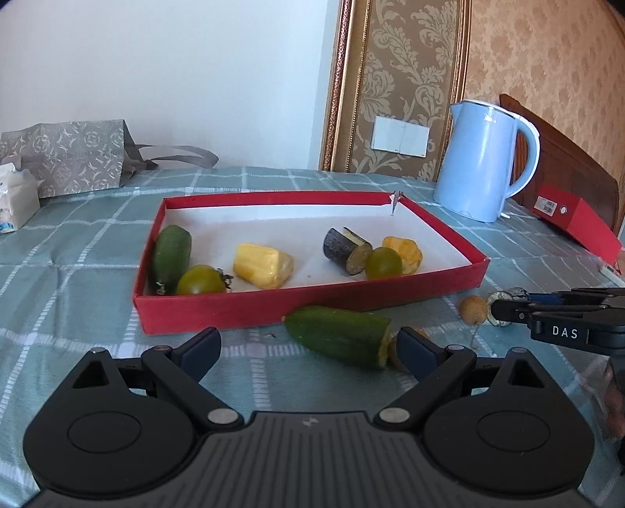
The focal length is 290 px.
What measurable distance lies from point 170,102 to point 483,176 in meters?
0.744

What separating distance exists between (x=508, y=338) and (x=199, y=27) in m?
0.860

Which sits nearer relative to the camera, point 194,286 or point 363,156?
point 194,286

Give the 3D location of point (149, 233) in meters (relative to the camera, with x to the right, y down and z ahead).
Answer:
(-0.138, -0.023, 0.226)

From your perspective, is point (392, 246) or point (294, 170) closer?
point (392, 246)

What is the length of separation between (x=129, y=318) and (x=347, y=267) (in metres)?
0.187

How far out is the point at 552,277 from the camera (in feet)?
1.093

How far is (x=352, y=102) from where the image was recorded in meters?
0.632

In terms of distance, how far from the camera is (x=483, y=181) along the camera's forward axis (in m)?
0.476

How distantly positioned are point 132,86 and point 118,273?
629 mm

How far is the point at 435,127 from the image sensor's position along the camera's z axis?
72.1 cm

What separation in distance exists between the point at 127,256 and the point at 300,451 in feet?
0.905

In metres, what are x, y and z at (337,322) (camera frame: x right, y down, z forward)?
(0.017, 0.037, 0.173)

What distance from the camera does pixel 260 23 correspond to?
21.96 inches

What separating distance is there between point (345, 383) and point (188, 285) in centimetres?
11.9

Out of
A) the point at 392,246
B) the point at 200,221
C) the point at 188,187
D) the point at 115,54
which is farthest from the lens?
the point at 115,54

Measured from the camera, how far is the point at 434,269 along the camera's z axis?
29.3cm

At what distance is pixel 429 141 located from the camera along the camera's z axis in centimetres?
73.7

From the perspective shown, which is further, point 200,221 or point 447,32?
point 447,32

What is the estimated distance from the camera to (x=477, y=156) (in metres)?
0.467

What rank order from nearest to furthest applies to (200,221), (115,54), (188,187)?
(200,221)
(188,187)
(115,54)

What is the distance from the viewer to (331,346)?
6.68 inches

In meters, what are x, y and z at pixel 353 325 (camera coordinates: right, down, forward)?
(0.026, 0.039, 0.170)
